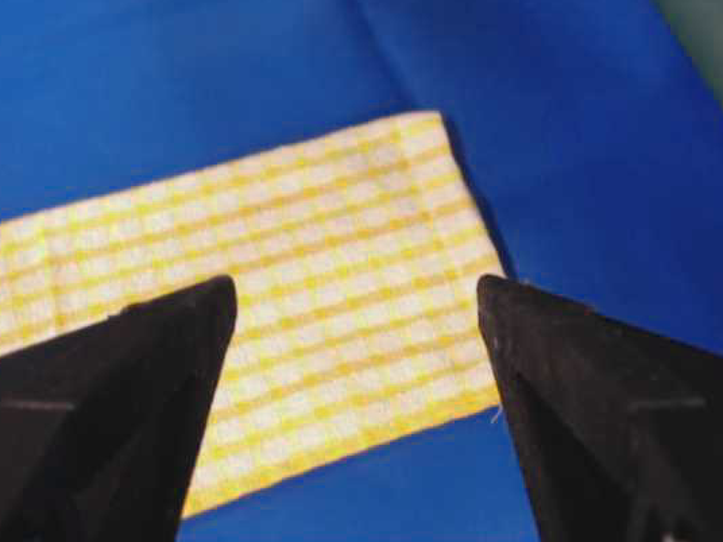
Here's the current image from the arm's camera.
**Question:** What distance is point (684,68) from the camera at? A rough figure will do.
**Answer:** 40 cm

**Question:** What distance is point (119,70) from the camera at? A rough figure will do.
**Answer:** 41 cm

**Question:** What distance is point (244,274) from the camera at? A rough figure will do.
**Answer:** 35 cm

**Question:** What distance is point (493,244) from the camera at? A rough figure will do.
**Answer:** 36 cm

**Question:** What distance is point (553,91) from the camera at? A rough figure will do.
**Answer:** 39 cm

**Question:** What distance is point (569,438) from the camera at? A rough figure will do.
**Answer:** 13 cm

